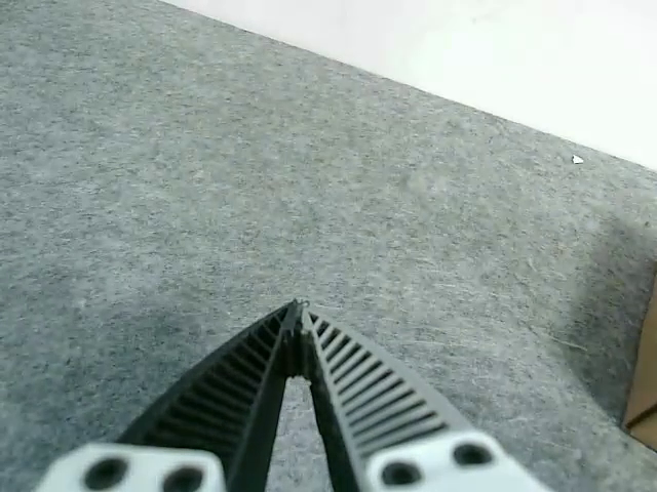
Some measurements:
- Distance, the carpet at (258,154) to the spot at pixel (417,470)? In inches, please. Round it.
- 11 inches
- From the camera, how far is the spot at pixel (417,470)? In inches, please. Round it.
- 3 inches
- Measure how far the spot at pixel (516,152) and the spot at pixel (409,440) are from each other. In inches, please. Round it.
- 14 inches
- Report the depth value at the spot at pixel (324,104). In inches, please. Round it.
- 15 inches
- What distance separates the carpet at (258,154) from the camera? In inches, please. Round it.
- 13 inches
